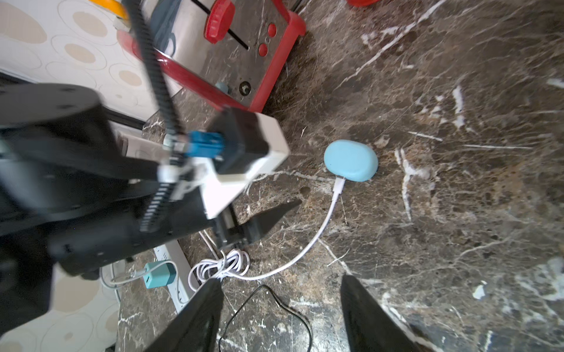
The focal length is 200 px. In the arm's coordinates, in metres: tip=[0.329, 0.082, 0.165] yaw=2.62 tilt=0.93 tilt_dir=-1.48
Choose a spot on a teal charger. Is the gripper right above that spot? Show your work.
Teal charger: pixel (159, 275)
Where the gripper would land: (369, 255)
Offset right in the picture ≈ -0.358 m
Offset up in the picture ≈ -0.055 m
Picture right, in the arm's axes = (cos(yaw), sin(yaw)) = (cos(2.62), sin(2.62)) = (-0.867, 0.498)
Picture up, in the arm's axes = (-sin(yaw), cos(yaw)) = (-0.498, -0.867)
Move = offset right × picture right + offset up × picture up = -0.358 × (-0.867, 0.498) + (-0.055) × (-0.498, -0.867) = (0.338, -0.131) m
New position = tip + move = (0.329, 0.082) + (0.338, -0.131) = (0.667, -0.049) m
Distance to move = √(0.338² + (-0.131)²) = 0.362 m
Lined up (within 0.02 m)? 0.362 ≥ 0.02, so no
